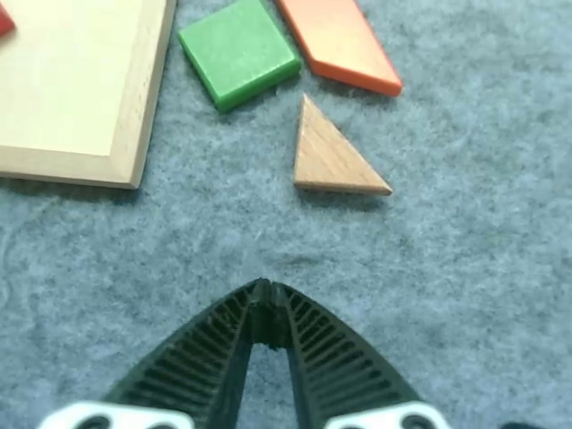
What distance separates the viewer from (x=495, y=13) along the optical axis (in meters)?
0.166

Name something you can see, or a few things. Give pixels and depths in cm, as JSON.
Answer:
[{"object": "wood-coloured triangle", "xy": [330, 156], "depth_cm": 14.4}, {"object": "orange parallelogram", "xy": [339, 43], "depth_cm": 15.4}, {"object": "green square", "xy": [239, 53], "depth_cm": 15.3}]

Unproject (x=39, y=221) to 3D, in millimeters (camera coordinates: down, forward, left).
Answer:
(2, 150, 95)

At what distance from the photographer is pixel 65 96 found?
0.157 meters

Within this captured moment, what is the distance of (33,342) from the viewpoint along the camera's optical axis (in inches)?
5.55

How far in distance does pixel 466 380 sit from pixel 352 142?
3.66 inches

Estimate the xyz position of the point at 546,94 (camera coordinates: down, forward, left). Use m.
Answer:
(-0.047, 0.158, -0.099)

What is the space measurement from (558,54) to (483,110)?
0.134 ft

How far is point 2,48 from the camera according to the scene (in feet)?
0.531

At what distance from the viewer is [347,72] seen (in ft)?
0.500

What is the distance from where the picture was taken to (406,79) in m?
0.161

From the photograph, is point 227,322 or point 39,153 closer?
point 227,322

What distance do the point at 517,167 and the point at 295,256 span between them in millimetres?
90

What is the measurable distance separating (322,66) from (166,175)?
0.237 feet

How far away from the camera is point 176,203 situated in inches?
5.95

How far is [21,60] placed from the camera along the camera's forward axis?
0.161 meters

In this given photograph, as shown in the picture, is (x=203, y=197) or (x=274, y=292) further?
(x=203, y=197)

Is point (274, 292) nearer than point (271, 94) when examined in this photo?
Yes
